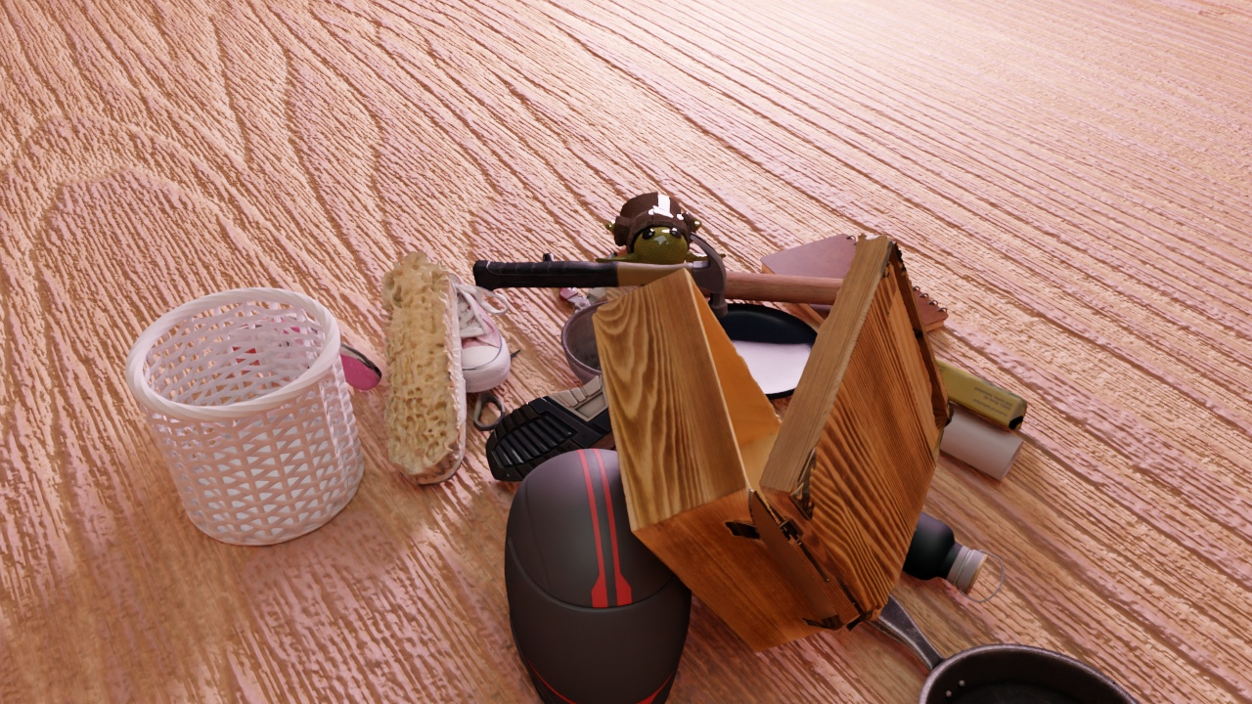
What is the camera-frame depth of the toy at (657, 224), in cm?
127.8
